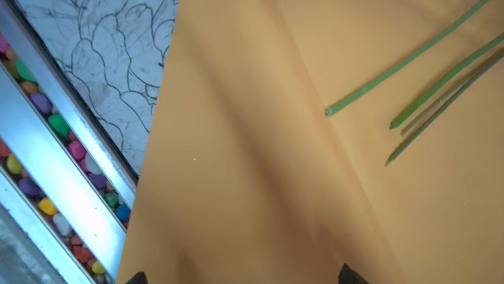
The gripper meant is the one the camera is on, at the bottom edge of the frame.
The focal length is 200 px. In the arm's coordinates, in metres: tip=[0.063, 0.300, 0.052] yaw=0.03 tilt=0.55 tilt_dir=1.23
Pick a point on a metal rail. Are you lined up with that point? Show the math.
Metal rail: at (46, 158)
Going straight down, the gripper lands at: (229, 251)
Offset right in the picture: about -0.104 m
Offset up in the picture: about 0.058 m
Picture right, in the arm's axes = (cos(yaw), sin(yaw)) = (cos(0.03), sin(0.03)) = (1.000, 0.030)
Picture up, in the arm's axes = (-sin(yaw), cos(yaw)) = (-0.030, 1.000)
Move = offset right * picture right + offset up * picture up = -0.104 * (1.000, 0.030) + 0.058 * (-0.030, 1.000) = (-0.106, 0.055) m
Goal = tip + move = (0.063, 0.300) + (-0.106, 0.055) = (-0.043, 0.355) m
Distance to move = sqrt((-0.106)^2 + 0.055^2) = 0.119 m
Lined up (within 0.02 m)? 0.119 >= 0.02, so no
